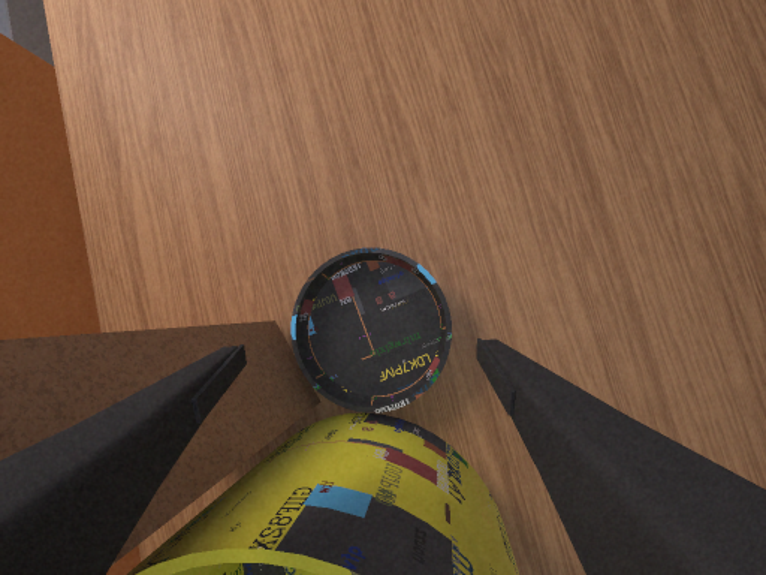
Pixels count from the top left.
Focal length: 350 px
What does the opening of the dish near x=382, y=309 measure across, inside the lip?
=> 107 millimetres.
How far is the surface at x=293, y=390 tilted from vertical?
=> 0°.
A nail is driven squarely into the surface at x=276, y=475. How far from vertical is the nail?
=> 90°.
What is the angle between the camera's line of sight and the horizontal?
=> 80°.
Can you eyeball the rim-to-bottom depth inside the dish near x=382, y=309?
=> 16 millimetres.
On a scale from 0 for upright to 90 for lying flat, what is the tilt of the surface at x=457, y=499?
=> 0°.
